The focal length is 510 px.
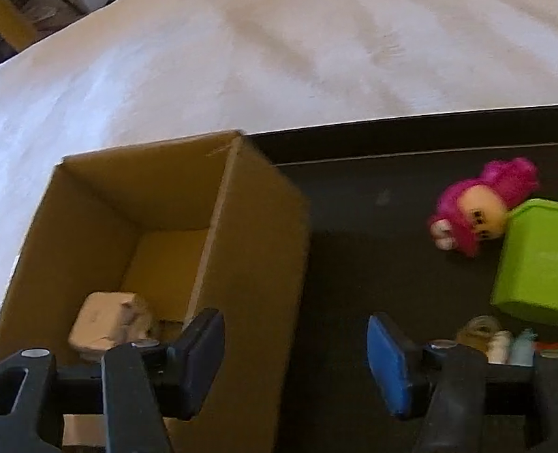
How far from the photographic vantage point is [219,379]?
21.9 centimetres

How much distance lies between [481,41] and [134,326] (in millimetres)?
327

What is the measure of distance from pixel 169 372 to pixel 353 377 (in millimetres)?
189

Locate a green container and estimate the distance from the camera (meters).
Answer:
[550,271], 0.205 meters

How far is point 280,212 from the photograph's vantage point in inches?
10.69

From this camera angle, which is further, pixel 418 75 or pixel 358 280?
pixel 418 75

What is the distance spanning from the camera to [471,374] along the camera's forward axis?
0.268ft

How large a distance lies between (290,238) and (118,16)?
0.58m

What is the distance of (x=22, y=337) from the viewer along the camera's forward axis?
290 mm

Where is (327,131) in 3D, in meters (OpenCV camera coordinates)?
(0.031, -0.062, 0.325)

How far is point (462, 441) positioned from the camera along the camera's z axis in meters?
0.06

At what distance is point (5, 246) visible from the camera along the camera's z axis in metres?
0.50

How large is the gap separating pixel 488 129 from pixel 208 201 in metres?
0.18

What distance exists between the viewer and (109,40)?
65.6 cm

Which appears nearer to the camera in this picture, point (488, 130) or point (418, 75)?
point (488, 130)

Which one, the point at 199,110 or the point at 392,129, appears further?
the point at 199,110

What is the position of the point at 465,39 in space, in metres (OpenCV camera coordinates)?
(0.147, -0.146, 0.362)

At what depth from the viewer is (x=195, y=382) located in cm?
10.3
